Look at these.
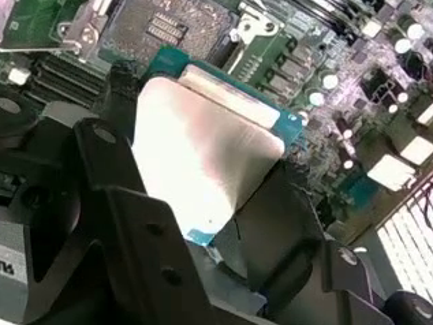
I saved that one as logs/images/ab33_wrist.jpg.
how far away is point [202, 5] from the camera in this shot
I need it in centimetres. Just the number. 28
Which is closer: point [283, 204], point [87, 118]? point [87, 118]
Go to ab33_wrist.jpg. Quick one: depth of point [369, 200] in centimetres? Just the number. 35
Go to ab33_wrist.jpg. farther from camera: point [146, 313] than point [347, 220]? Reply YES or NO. NO
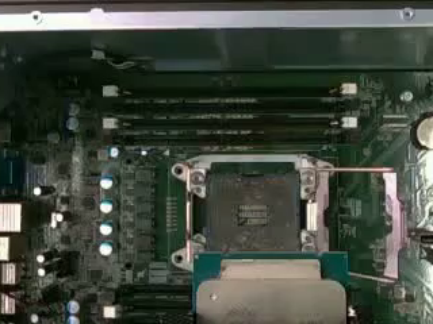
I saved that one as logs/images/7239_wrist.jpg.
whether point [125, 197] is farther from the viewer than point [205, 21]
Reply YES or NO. YES
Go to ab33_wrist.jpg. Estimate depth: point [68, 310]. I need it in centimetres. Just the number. 7
